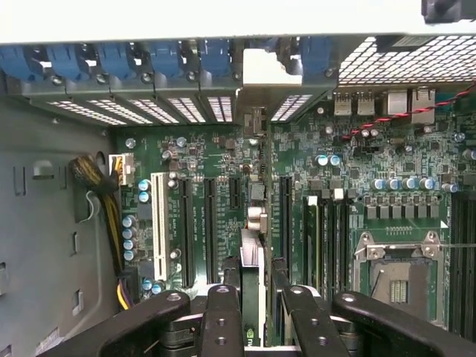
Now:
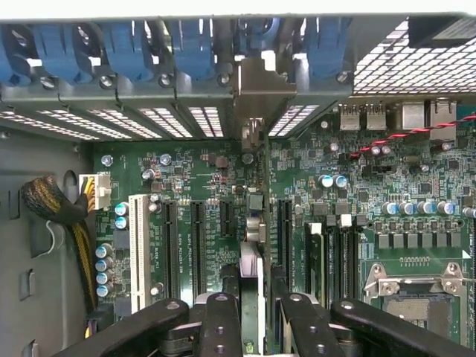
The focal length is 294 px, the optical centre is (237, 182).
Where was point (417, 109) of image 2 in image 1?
[401, 97]
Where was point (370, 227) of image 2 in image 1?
[360, 200]
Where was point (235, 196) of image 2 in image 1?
[242, 174]
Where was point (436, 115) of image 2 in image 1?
[417, 102]
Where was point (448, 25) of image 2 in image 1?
[399, 39]
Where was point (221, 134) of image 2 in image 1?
[230, 120]
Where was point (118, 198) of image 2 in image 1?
[140, 176]
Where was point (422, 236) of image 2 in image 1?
[405, 208]
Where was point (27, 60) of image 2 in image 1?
[87, 61]
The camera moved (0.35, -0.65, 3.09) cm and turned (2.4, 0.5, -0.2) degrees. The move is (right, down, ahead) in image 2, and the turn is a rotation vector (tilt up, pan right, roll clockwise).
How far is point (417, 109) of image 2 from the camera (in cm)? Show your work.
Match in image 1: (401, 97)
Lens distortion: small
With the camera's turn undone = (401, 97) rotated by (-2.4, -0.5, 0.2) degrees = (396, 111)
Parallax in x = 396 - 417 = -21 px
Pixels from centre = 396 - 237 = 159 px
Depth = (focal length · move right - pixels from centre · move ahead) / parallax = (294 · 0.35 - 159 · 3.09) / (-21) = (102.9 - 491.31) / (-21) = -388.41 / (-21) = 18.5 cm
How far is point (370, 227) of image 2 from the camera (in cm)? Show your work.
Match in image 1: (360, 200)
Lens distortion: small
With the camera's turn undone = (360, 200) rotated by (-2.4, -0.5, 0.2) degrees = (357, 213)
Parallax in y = 213 - 227 = -14 px
Pixels from centre = 213 - 182 = 31 px
Depth = (focal length · move down - pixels from centre · move ahead) / parallax = (294 · (-0.65) - 31 · 3.09) / (-14) = (-191.1 - 95.79) / (-14) = -286.89 / (-14) = 20.5 cm
